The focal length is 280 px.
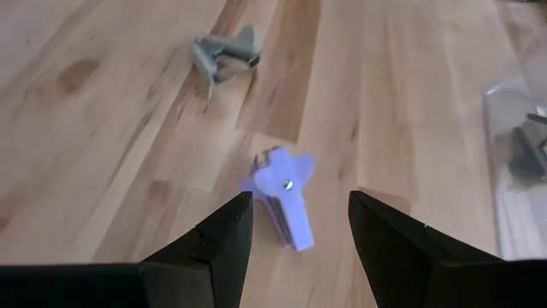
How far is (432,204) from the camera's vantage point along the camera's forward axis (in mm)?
189

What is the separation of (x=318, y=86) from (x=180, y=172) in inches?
4.93

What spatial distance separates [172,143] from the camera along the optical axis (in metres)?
0.171

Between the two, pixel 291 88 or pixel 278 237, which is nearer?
pixel 278 237

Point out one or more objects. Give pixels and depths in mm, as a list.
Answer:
- remover (284, 192): 134 mm

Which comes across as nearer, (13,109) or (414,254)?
(414,254)

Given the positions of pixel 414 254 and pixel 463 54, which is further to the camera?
pixel 463 54

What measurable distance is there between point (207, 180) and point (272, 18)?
17.1cm

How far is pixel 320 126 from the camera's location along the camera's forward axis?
0.202 m

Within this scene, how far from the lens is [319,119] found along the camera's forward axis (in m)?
0.205

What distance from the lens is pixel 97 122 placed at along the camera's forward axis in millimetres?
167

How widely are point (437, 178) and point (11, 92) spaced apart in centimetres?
28.4

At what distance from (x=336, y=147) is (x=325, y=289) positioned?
0.302 feet

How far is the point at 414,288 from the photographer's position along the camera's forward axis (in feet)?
0.212

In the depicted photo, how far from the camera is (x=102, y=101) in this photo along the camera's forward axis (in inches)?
6.88

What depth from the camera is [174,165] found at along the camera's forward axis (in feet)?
0.538

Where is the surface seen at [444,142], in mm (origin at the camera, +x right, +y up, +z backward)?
(134, 9, -221)

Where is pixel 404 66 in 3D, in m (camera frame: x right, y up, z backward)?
(0.119, 0.083, -0.260)
